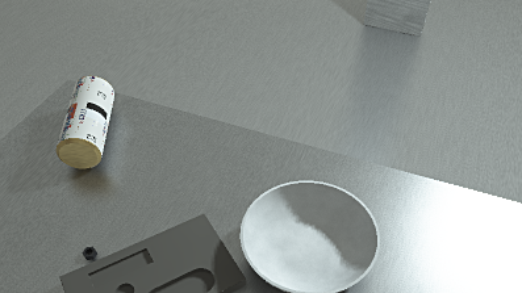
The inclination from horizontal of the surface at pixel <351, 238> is 34°.
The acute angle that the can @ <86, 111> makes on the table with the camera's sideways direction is 86°.
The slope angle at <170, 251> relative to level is 0°.
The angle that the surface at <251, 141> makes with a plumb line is 90°.
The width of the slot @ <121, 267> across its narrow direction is 2 cm.
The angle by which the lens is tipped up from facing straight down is 46°.
